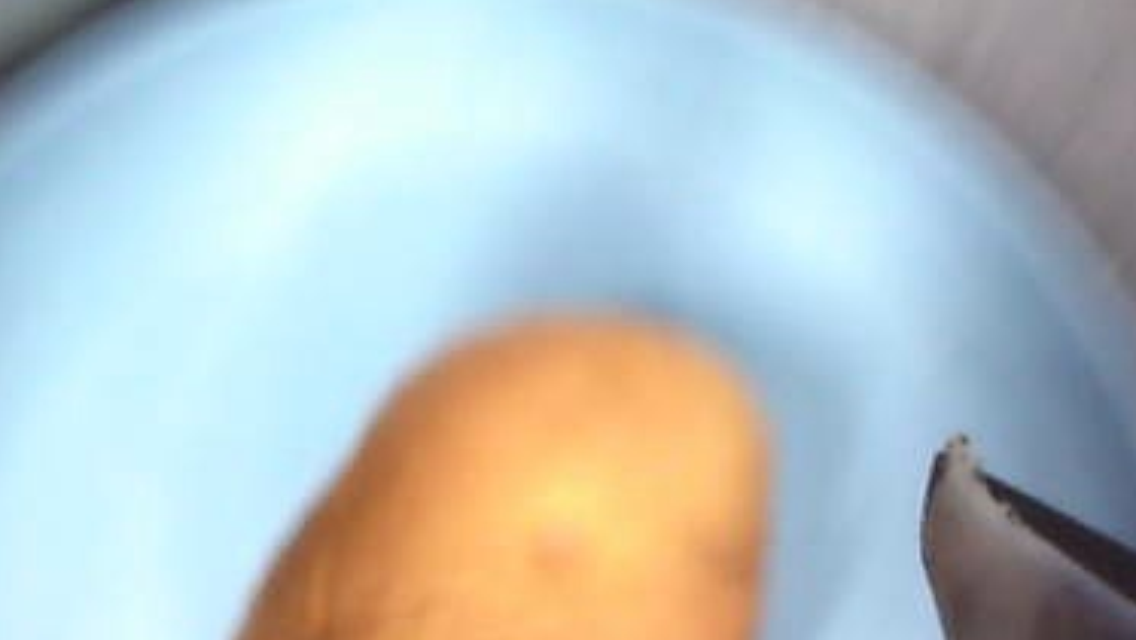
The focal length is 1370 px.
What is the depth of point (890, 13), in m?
0.225
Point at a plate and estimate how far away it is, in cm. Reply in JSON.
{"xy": [348, 150], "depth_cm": 21.8}
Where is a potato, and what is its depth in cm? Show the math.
Position in the image: (497, 638)
Edges: (239, 638), (750, 638)
Span in pixels = 750 - 239 = 511 px
Real span ≈ 5.9 cm
Distance from the camera = focal length * real span / span in pixels = 1370 * 5.9 / 511 = 15.8 cm
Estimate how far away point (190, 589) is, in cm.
20.7
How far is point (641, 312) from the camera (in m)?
0.212
